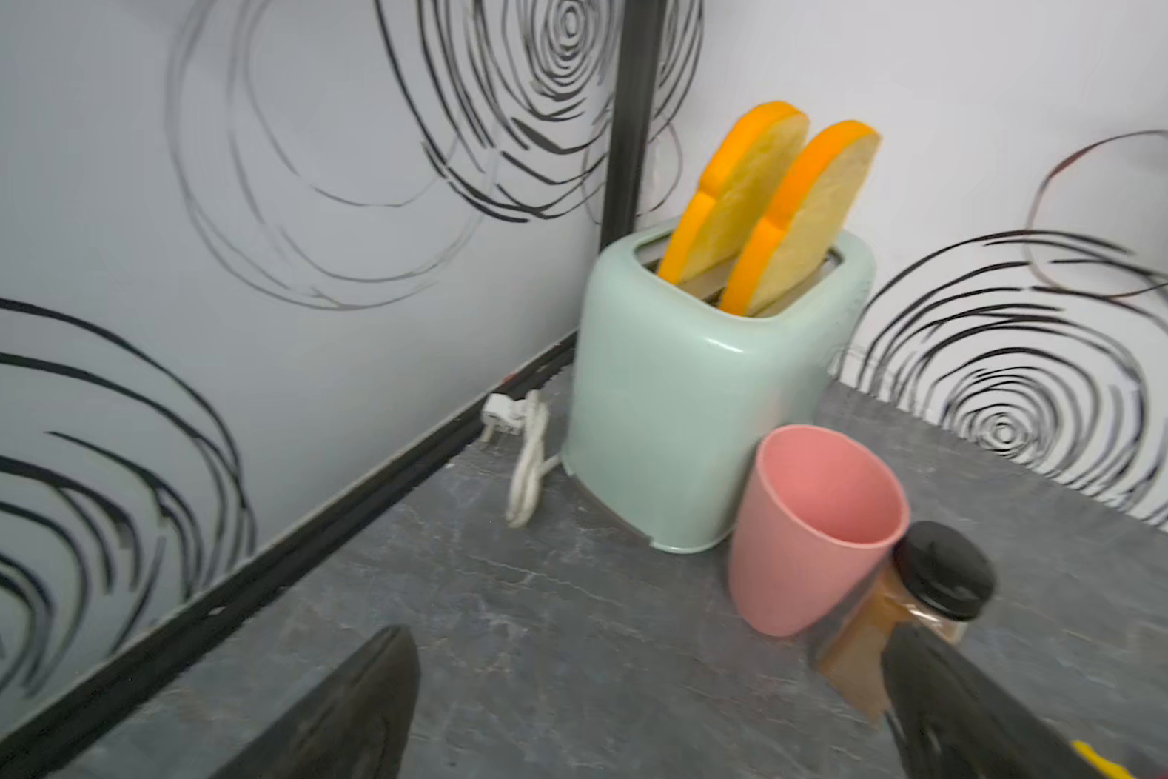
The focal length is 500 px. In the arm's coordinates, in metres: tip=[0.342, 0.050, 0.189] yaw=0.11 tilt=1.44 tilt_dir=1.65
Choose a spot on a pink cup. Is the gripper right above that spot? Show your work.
Pink cup: pixel (810, 532)
Where the gripper would land: below the image
Offset right in the image ≈ 0.092 m
Offset up in the image ≈ 0.105 m
Image right, in the arm's axes = (cos(yaw), sin(yaw)) = (cos(0.11), sin(0.11)) = (0.994, 0.110)
Image up, in the arm's axes = (-sin(yaw), cos(yaw)) = (-0.110, 0.994)
Move = offset right × image right + offset up × image up = 0.092 × (0.994, 0.110) + 0.105 × (-0.110, 0.994) = (0.080, 0.114) m
Goal = tip + move = (0.342, 0.050) + (0.080, 0.114) = (0.422, 0.164) m
Distance to move = √(0.080² + 0.114²) = 0.139 m
Lined up (within 0.02 m)? 0.139 ≥ 0.02, so no
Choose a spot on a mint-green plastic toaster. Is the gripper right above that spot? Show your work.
Mint-green plastic toaster: pixel (702, 402)
Where the gripper would land: below the image
Offset right in the image ≈ 0.039 m
Offset up in the image ≈ 0.154 m
Image right, in the arm's axes = (cos(yaw), sin(yaw)) = (cos(0.11), sin(0.11)) = (0.994, 0.110)
Image up, in the arm's axes = (-sin(yaw), cos(yaw)) = (-0.110, 0.994)
Move = offset right × image right + offset up × image up = 0.039 × (0.994, 0.110) + 0.154 × (-0.110, 0.994) = (0.022, 0.157) m
Goal = tip + move = (0.342, 0.050) + (0.022, 0.157) = (0.364, 0.207) m
Distance to move = √(0.022² + 0.157²) = 0.159 m
Lined up (within 0.02 m)? 0.159 ≥ 0.02, so no
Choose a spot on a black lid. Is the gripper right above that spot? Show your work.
Black lid: pixel (933, 577)
Where the gripper would land: below the image
Offset right in the image ≈ 0.146 m
Offset up in the image ≈ 0.090 m
Image right, in the arm's axes = (cos(yaw), sin(yaw)) = (cos(0.11), sin(0.11)) = (0.994, 0.110)
Image up, in the arm's axes = (-sin(yaw), cos(yaw)) = (-0.110, 0.994)
Move = offset right × image right + offset up × image up = 0.146 × (0.994, 0.110) + 0.090 × (-0.110, 0.994) = (0.135, 0.106) m
Goal = tip + move = (0.342, 0.050) + (0.135, 0.106) = (0.477, 0.156) m
Distance to move = √(0.135² + 0.106²) = 0.172 m
Lined up (within 0.02 m)? 0.172 ≥ 0.02, so no
